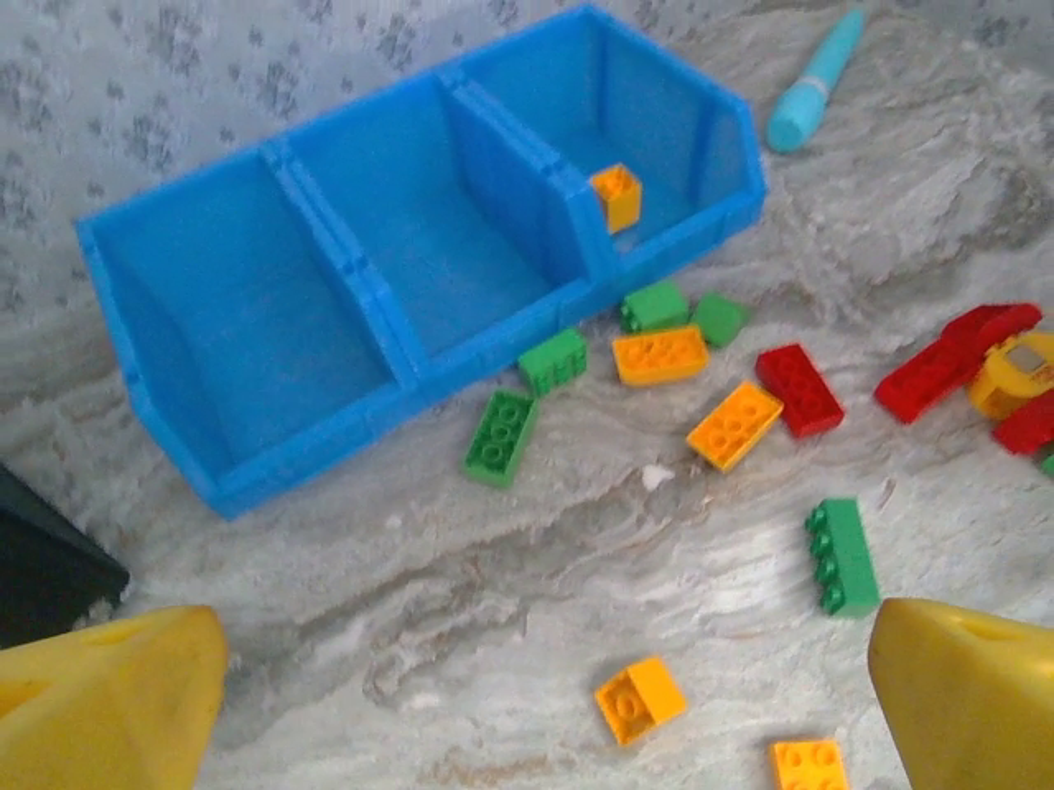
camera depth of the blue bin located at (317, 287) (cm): 55.6
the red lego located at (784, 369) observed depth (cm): 44.8
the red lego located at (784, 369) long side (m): 0.066
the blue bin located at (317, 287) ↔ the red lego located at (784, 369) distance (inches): 15.2
